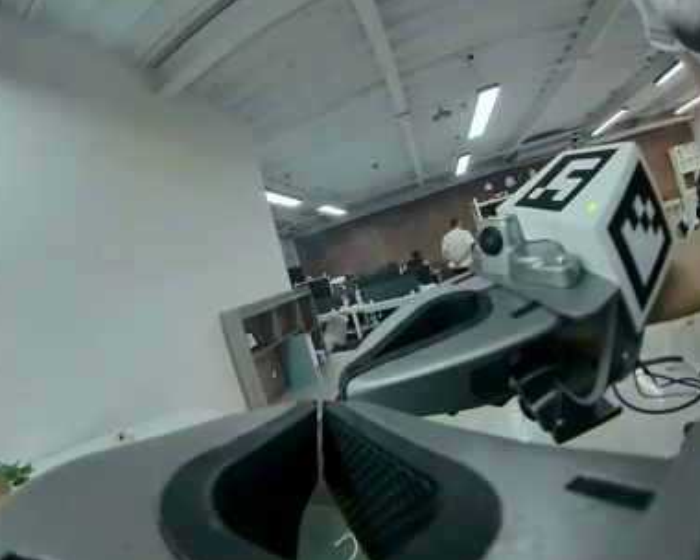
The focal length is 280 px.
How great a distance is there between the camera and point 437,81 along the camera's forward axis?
2.413m

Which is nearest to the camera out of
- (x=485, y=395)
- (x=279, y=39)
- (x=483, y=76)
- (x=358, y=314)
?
(x=485, y=395)

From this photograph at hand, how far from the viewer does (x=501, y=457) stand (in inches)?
2.42

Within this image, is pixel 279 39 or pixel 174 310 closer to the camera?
pixel 174 310

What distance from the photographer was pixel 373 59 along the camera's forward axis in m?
1.874

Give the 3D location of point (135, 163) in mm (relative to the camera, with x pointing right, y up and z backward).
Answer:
(-1088, 592, -1087)

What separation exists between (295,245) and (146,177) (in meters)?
4.001

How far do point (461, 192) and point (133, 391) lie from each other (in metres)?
5.460

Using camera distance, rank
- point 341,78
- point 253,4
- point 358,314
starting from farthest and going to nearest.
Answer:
point 358,314 > point 341,78 > point 253,4

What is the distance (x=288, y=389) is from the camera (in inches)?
69.26

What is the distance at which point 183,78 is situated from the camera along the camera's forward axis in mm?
1243

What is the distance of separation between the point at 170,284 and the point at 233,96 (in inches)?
64.82

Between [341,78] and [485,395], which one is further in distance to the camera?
[341,78]

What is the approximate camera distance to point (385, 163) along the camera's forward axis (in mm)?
4312

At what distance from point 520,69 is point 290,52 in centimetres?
257.8

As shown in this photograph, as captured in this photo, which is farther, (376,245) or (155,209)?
(376,245)

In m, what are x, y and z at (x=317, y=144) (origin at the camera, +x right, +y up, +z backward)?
(-0.362, 1.621, -3.053)

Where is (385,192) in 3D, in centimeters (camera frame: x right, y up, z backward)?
(68.5, 161.0, -496.2)

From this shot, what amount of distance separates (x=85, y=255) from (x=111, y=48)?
4.210ft

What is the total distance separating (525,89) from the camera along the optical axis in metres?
2.824

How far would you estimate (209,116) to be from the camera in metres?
1.705

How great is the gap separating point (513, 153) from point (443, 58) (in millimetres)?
3626

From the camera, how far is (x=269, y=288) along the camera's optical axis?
198.9 centimetres
